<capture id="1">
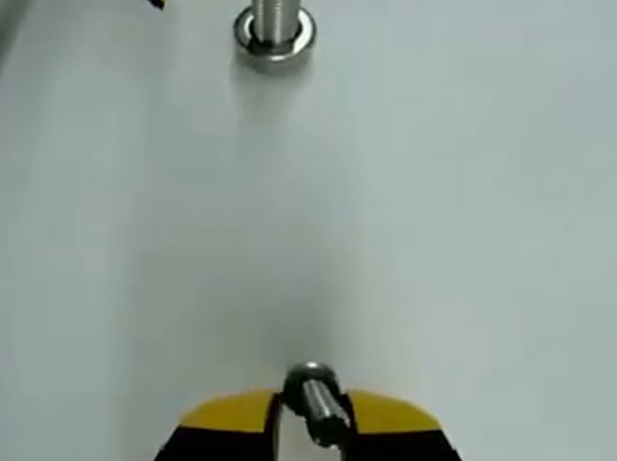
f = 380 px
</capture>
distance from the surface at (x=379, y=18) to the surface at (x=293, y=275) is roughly 138 mm
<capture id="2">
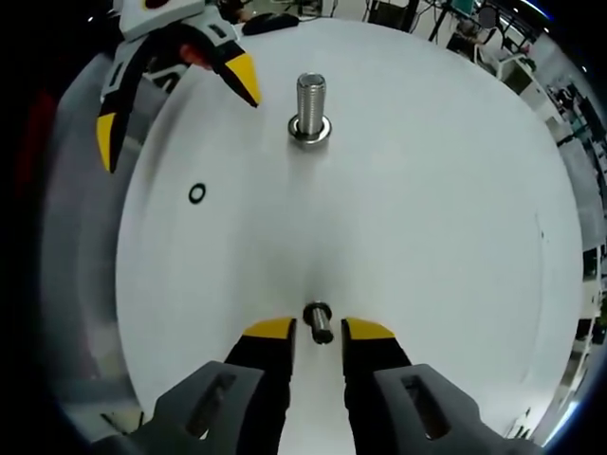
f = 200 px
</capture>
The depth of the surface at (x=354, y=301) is 140 mm.
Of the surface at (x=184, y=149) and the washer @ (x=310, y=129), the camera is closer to the washer @ (x=310, y=129).
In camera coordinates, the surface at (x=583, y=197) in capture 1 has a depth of 166 mm.
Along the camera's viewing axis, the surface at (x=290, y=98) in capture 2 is 178 mm out.
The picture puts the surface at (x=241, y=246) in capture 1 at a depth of 145 mm.
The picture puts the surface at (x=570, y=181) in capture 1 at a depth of 167 mm.
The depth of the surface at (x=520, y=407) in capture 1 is 139 mm.
